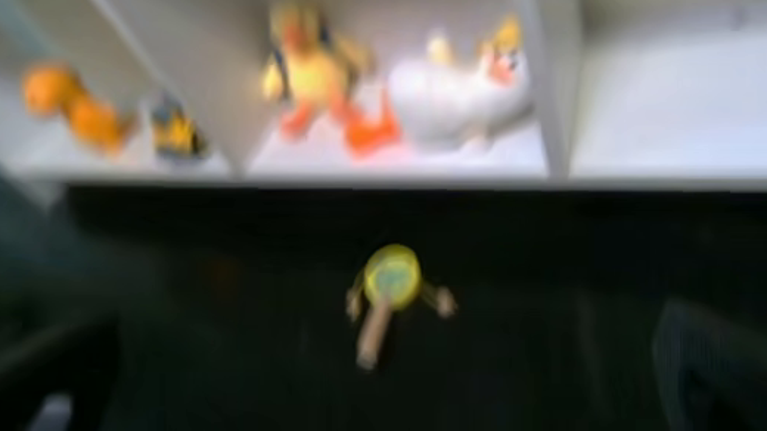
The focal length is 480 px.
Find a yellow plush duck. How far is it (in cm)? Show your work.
Position in the image: (317, 62)
Opposite edges: (269, 64), (360, 74)
Size in pixels = sqrt((360 - 269)^2 + (74 - 64)^2) = 92 px
Physical size: about 9.8 cm
Depth = focal length * physical size / size in pixels = 480 * 9.8 / 92 = 51.1 cm
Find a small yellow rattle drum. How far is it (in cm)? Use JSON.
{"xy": [390, 282], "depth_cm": 42.9}
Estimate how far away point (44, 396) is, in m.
0.075
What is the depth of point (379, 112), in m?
0.457
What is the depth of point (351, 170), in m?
0.435
